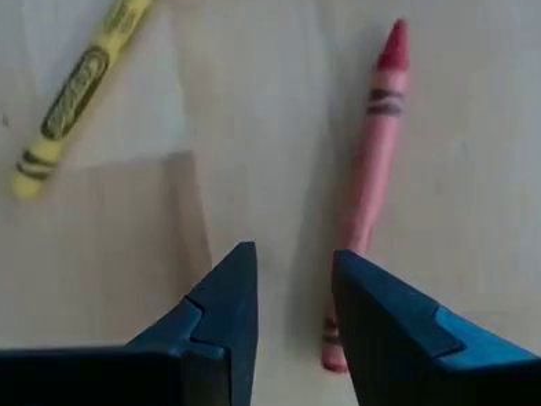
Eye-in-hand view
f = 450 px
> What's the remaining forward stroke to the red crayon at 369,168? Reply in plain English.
The along-axis distance from the fingertips to the red crayon at 369,168 works out to 0.018 m.
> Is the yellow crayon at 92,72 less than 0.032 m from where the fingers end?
nope
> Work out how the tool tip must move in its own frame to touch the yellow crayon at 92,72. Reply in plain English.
The hand-frame displacement from the fingertips to the yellow crayon at 92,72 is 0.058 m to the left, 0.043 m up and 0.030 m forward.
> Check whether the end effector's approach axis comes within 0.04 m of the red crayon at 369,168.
yep
